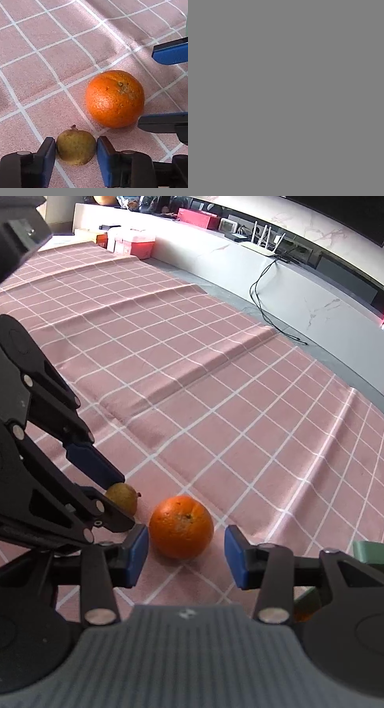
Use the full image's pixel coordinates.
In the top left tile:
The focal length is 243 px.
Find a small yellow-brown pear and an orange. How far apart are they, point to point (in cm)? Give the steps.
Small yellow-brown pear: pixel (75, 148), depth ≈ 15.1 cm
Orange: pixel (114, 98), depth ≈ 16.2 cm
Difference across the image ≈ 4.1 cm
Depth difference = 16.2 - 15.1 = 1.1 cm
Total distance = √(difference across the image² + depth difference²) = √(4.1² + 1.1²) = 4.2 cm
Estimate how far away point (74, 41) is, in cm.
23.2
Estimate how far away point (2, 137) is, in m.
0.17
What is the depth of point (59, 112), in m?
0.19
